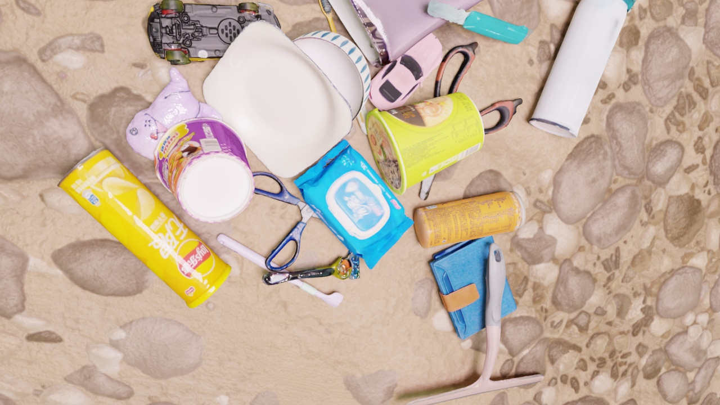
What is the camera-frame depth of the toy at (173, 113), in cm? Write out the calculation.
Edge pixels: (134, 151), (193, 95)
True size across the line of sight ≈ 9.9 cm
Apparent size = √((193 − 134)² + (151 − 95)²) = 81 px
Focal length ≈ 520 px
Depth = focal length × true size / apparent size = 520 × 9.9 / 81 = 63.6 cm
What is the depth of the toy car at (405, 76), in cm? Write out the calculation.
Edge pixels: (436, 37), (374, 106)
True size across the line of sight ≈ 12.2 cm
Apparent size = √((436 − 374)² + (106 − 37)²) = 93 px
Depth = focal length × true size / apparent size = 520 × 12.2 / 93 = 68.2 cm
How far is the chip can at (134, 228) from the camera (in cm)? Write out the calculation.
Edge pixels: (77, 163), (215, 290)
True size across the line of sight ≈ 22.9 cm
Apparent size = √((215 − 77)² + (290 − 163)²) = 188 px
Depth = focal length × true size / apparent size = 520 × 22.9 / 188 = 63.3 cm
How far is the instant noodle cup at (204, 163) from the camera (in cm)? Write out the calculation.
Edge pixels: (205, 118), (205, 222)
True size across the line of sight ≈ 12.2 cm
Apparent size = 222 − 118 = 104 px
Depth = focal length × true size / apparent size = 520 × 12.2 / 104 = 61.0 cm
